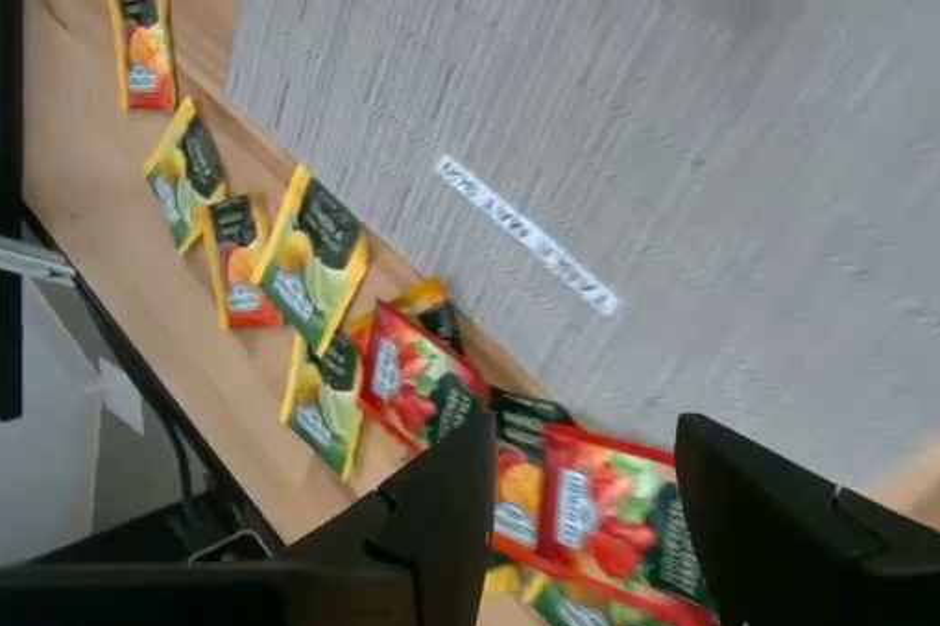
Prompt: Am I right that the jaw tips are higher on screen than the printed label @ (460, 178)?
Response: No.

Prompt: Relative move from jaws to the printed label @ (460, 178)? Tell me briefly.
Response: Shift 4.4 cm left, 2.9 cm up and 16.1 cm forward.

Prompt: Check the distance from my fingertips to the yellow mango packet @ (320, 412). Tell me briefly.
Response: The gap is 26.2 cm.

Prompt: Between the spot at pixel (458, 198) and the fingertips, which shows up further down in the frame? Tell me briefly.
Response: In the frame, the fingertips appear further down.

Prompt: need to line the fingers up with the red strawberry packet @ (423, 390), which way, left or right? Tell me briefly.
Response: Going by the photo, left.

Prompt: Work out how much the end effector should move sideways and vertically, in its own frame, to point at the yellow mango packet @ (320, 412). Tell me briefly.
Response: It's 13.3 cm left and 10.2 cm down.

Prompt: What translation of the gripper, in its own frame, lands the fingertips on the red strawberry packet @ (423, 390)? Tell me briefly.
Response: Move 6.3 cm left, 6.3 cm down and 15.0 cm forward.

